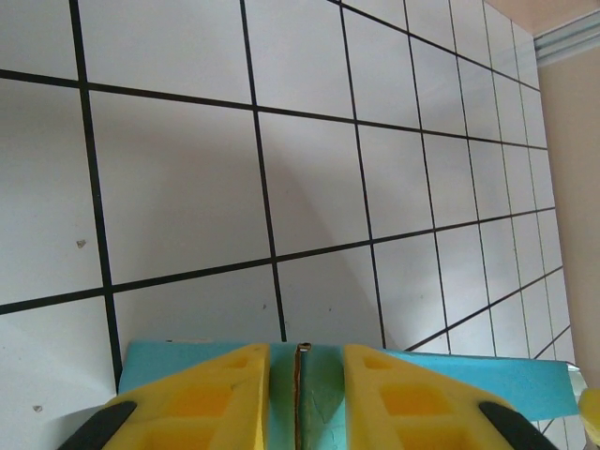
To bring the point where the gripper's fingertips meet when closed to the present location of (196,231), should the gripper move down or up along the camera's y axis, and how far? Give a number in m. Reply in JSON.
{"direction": "up", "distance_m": 0.032}

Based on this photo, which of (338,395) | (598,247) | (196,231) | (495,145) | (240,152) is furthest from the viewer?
(598,247)

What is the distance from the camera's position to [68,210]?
17.0 centimetres

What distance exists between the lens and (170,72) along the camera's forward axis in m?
0.21

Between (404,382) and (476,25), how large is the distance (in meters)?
0.55

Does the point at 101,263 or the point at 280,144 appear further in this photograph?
the point at 280,144

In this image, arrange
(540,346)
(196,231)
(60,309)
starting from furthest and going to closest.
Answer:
(540,346) → (196,231) → (60,309)

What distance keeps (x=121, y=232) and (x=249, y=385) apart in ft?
0.47

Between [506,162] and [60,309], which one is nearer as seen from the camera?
[60,309]

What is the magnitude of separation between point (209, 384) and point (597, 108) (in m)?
0.77

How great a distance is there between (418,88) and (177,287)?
1.015 feet

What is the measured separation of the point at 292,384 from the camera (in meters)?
0.09

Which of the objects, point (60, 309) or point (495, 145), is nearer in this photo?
point (60, 309)

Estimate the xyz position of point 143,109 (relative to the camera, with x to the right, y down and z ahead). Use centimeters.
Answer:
(-8.2, -6.3, 19.6)

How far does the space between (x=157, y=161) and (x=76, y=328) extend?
9.1 cm

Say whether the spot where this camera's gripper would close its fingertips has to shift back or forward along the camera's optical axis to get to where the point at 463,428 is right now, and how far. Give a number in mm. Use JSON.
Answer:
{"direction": "back", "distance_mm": 37}

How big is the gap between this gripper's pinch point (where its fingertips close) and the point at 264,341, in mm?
145

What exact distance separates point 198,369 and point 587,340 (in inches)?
30.31

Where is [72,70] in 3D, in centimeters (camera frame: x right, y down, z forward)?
(-10.8, -7.5, 17.6)

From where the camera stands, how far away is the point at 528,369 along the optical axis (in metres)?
0.17

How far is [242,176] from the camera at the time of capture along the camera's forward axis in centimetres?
23.2

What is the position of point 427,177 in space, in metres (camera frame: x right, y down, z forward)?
(0.130, -0.050, 0.372)

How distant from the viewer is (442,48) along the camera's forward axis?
41.7cm

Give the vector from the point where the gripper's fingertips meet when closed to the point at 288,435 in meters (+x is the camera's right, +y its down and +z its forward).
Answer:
(-0.004, 0.014, -0.009)

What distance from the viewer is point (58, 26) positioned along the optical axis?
174 millimetres

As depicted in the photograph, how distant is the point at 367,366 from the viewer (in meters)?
0.08

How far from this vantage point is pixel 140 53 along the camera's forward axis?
19.7cm
